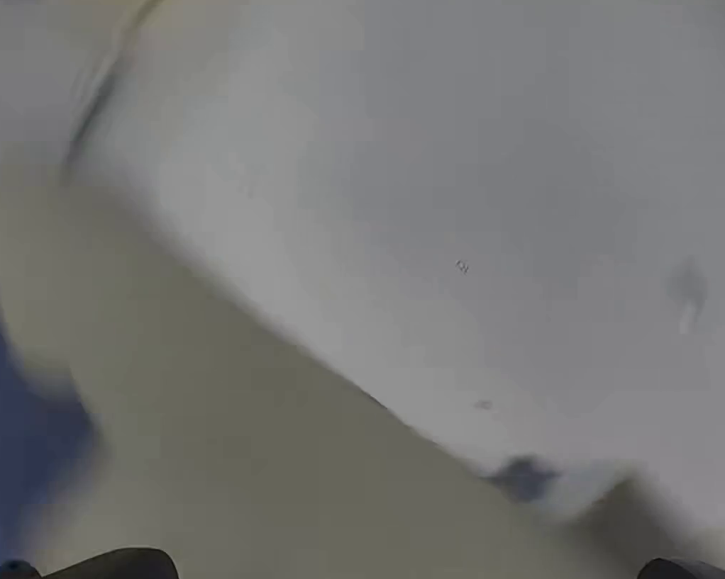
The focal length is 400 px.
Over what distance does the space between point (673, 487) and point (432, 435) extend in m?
1.110

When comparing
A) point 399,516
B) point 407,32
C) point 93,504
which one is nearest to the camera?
point 93,504

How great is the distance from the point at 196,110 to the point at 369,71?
1.734 feet

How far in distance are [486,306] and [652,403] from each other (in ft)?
2.447

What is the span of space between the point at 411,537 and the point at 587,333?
884mm

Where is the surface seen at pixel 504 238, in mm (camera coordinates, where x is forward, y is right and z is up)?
(1123, 407, 158)

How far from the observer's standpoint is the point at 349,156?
3.693 ft

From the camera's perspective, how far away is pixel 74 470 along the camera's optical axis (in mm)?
371

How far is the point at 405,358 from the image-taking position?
118.2 cm

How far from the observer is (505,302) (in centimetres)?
114.6

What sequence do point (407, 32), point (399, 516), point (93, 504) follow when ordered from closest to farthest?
point (93, 504) → point (399, 516) → point (407, 32)

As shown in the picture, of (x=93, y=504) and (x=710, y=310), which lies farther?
(x=710, y=310)

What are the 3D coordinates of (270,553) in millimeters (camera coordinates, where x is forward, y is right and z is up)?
(427, -127, -326)

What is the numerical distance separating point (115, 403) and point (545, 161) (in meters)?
1.193

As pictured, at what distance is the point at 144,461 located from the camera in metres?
0.456

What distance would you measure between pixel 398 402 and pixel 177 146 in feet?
3.480

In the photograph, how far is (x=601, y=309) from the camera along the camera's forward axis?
1124 mm

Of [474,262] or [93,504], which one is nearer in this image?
[93,504]

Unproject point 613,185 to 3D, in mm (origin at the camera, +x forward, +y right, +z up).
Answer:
(1075, 756, 359)

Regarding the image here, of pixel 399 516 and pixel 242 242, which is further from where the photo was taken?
pixel 242 242

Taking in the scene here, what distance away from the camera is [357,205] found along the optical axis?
114.2 centimetres

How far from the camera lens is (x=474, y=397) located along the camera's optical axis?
1.183 m

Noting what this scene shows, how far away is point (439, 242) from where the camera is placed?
3.735 feet
